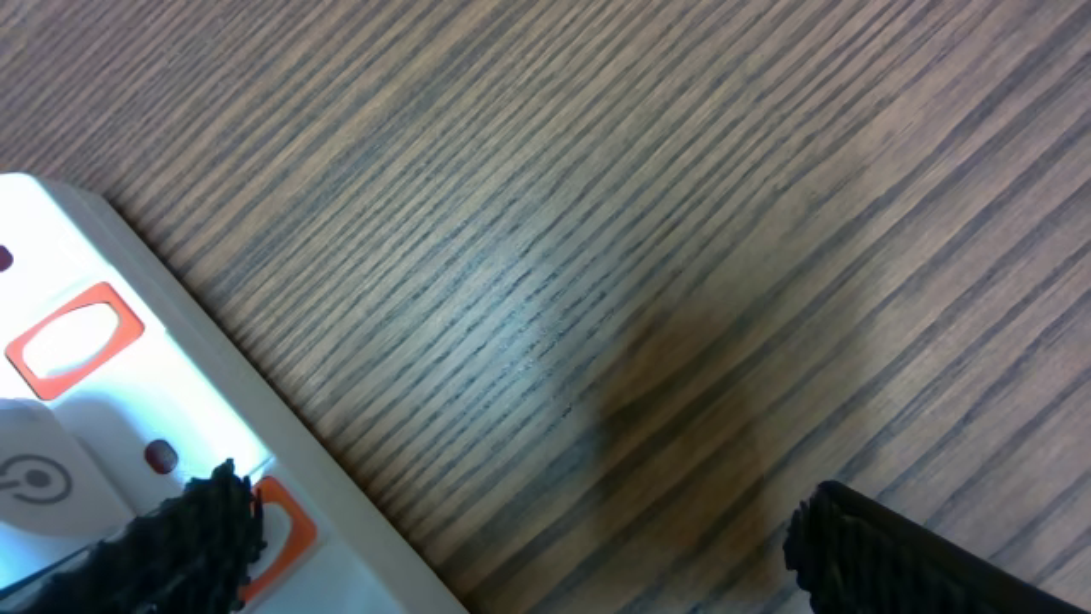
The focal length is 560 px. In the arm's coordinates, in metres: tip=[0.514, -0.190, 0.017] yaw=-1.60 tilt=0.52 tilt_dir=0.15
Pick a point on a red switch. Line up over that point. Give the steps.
Red switch: at (70, 335)
Going straight down, the gripper lands at: (549, 480)
Gap right in the picture: about -0.093 m
Gap up in the picture: about 0.029 m
Picture right, in the arm's axes = (cos(yaw), sin(yaw)) = (cos(-1.60), sin(-1.60)) = (-0.029, -1.000)
Picture up, in the arm's axes = (-sin(yaw), cos(yaw)) = (1.000, -0.029)
Move = gap right * picture right + gap up * picture up = -0.093 * (-0.029, -1.000) + 0.029 * (1.000, -0.029) = (0.032, 0.092) m
Goal = tip + move = (0.514, -0.190) + (0.032, 0.092) = (0.546, -0.098) m
Length of the move = sqrt(0.032^2 + 0.092^2) = 0.097 m
Lined up to begin with (within 0.02 m)? 0.097 >= 0.02, so no
